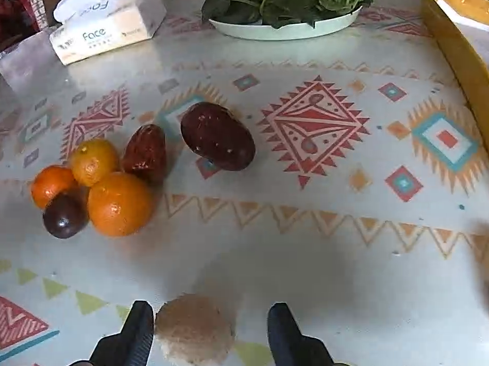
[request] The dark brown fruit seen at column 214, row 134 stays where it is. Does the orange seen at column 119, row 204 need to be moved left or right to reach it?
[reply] right
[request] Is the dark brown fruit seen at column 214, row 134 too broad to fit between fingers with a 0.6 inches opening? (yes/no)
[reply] yes
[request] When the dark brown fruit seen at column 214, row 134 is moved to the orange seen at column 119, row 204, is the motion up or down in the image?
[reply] down
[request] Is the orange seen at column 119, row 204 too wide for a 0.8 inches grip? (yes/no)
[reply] yes
